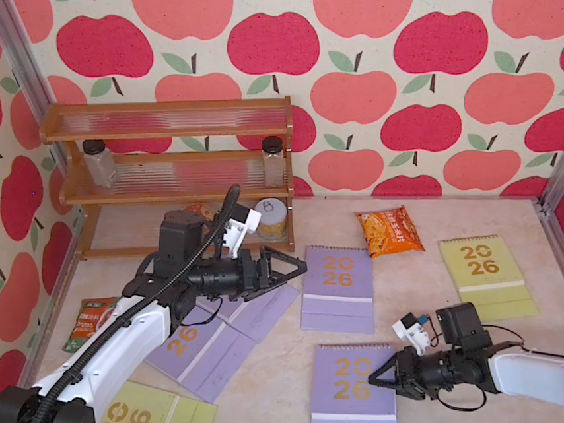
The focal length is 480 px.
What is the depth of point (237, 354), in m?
0.960
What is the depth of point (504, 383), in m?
0.662
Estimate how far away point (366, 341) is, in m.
0.989
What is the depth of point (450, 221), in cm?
119.7
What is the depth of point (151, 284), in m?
0.636
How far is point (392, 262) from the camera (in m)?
1.107
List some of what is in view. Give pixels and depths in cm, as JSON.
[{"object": "orange snack bag", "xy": [387, 231], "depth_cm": 110.7}]
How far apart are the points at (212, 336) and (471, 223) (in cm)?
67.7
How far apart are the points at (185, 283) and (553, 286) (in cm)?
82.8
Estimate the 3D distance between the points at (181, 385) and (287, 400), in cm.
20.3
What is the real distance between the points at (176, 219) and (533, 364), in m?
0.503
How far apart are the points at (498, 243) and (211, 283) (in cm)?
73.8
